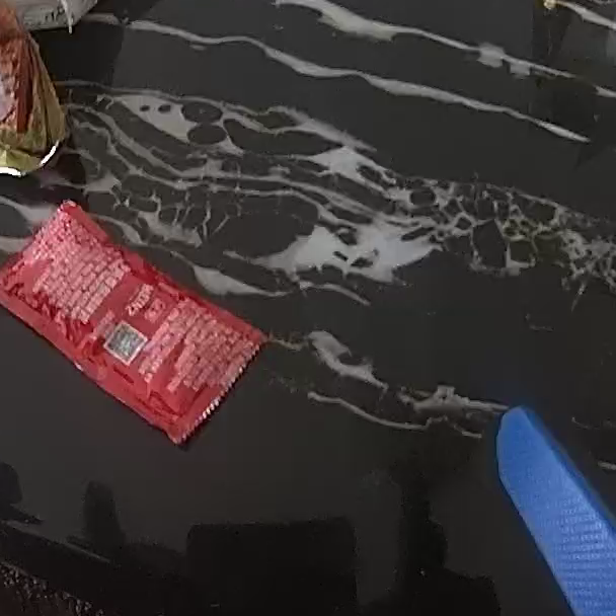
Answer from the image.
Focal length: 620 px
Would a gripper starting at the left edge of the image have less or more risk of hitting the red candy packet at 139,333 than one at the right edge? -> more
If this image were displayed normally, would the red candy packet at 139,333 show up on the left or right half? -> left
